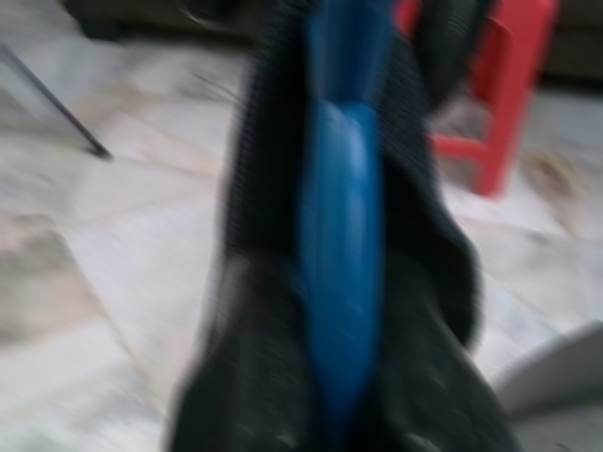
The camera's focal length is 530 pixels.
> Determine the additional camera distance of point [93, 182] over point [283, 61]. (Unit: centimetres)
105.1
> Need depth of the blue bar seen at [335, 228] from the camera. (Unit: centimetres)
6.4
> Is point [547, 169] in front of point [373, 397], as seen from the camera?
Nope
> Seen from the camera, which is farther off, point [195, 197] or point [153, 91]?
point [153, 91]
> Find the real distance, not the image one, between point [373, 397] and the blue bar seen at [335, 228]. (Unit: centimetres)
2.0
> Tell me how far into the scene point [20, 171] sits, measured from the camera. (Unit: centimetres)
115.5
